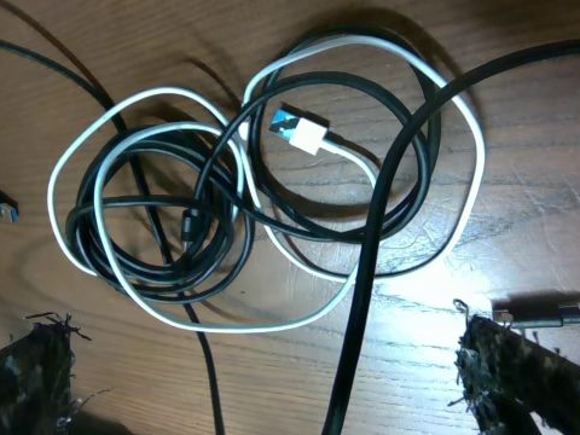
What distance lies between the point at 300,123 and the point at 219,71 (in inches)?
1.97

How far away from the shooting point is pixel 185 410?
0.304 m

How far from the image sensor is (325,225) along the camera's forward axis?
204 mm

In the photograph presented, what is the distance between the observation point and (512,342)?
89 mm

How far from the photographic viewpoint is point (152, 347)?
291 millimetres

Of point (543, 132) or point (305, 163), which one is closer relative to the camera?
point (543, 132)

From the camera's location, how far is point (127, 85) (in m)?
0.215

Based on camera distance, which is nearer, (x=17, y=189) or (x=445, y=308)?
(x=445, y=308)

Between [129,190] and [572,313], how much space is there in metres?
0.238

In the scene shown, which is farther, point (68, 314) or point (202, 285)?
point (68, 314)

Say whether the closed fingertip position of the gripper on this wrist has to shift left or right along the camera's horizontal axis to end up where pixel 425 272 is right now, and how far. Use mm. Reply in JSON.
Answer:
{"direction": "right", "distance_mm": 73}

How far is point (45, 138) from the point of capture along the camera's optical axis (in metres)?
0.253

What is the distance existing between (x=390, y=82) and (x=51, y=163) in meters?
0.229

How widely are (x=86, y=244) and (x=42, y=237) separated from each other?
0.423ft

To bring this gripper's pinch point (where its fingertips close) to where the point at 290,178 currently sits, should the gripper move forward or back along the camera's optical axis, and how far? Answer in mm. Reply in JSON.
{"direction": "forward", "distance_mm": 106}

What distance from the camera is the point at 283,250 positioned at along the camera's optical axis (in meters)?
0.214

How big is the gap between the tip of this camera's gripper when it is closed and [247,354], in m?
0.173

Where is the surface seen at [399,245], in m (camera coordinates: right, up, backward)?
(0.052, -0.014, -0.194)

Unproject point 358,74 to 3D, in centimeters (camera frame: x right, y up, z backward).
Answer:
(2.9, 6.2, -17.2)

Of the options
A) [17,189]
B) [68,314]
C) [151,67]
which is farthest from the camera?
[68,314]

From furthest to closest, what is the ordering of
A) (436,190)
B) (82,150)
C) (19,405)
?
1. (82,150)
2. (436,190)
3. (19,405)

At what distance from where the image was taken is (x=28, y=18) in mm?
223

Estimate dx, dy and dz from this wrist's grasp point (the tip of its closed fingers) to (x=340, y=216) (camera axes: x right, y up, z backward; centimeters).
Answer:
(3.3, 3.5, -10.5)

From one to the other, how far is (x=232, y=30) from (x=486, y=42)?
108 mm

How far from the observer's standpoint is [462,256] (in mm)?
185

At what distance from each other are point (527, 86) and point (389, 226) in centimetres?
7.6

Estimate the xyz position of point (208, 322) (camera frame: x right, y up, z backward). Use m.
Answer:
(-0.055, -0.070, -0.259)
